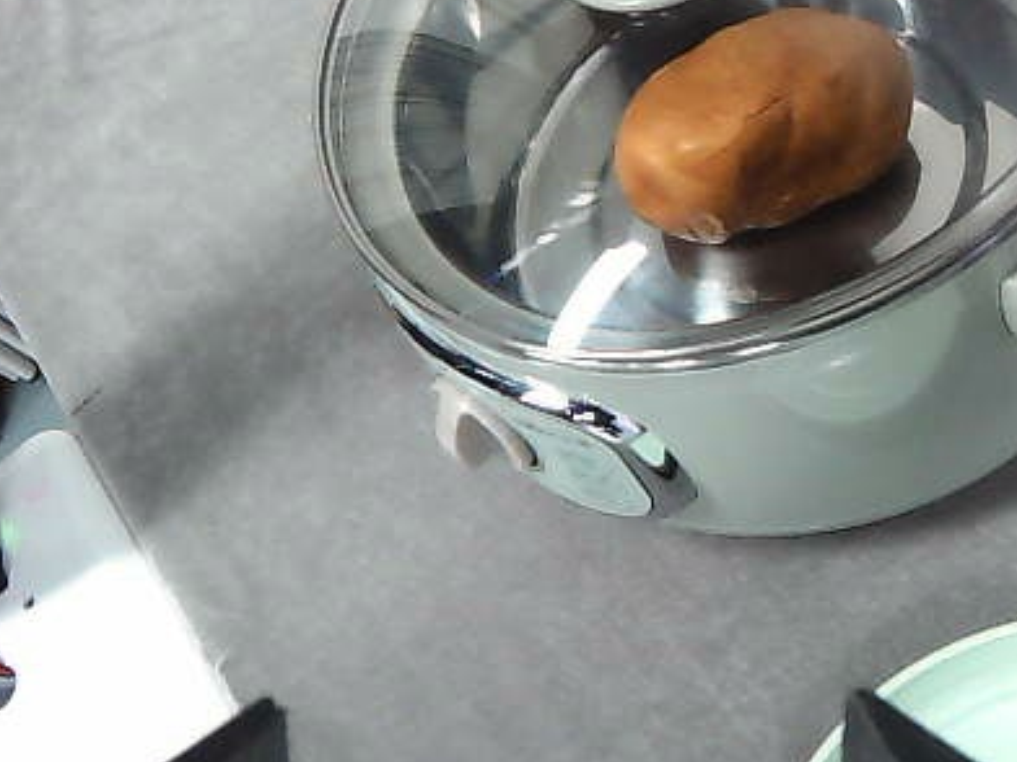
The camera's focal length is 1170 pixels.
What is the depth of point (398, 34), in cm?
38.8
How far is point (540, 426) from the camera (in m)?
0.33
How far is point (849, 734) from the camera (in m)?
0.13
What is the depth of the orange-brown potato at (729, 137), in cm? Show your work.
Real size ≈ 9.5 cm
Opposite edges: (620, 186), (909, 58)
Size in the image = sqrt((909 - 620)^2 + (186 - 58)^2) = 316 px
Depth = focal length * real size / size in the image = 1170 * 9.5 / 316 = 35.2 cm
